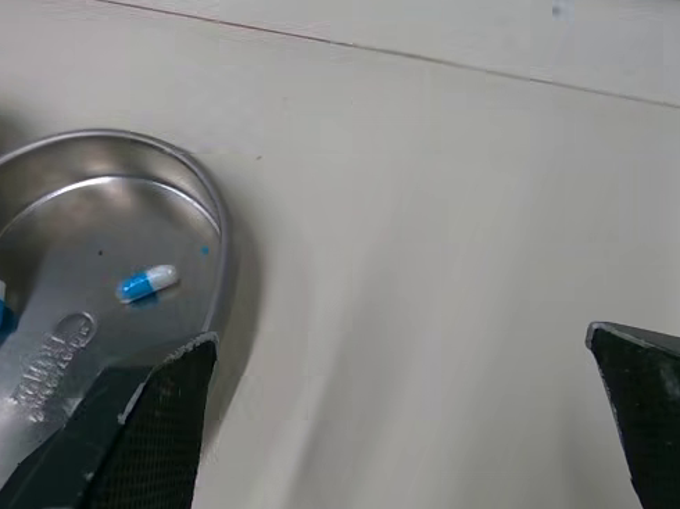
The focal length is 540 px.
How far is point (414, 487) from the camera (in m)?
0.15
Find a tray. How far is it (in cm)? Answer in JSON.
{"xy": [77, 211], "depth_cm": 20.7}
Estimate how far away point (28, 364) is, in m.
0.18
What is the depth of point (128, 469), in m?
0.06
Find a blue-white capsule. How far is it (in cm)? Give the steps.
Pixel: (140, 285)
Endpoints: (117, 295), (175, 269)
Size in pixels = √((175 − 117)² + (295 − 269)²) = 64 px
Real size ≈ 2.2 cm
Distance from the camera = focal length × real size ÷ size in pixels = 540 × 2.2 ÷ 64 = 18.6 cm
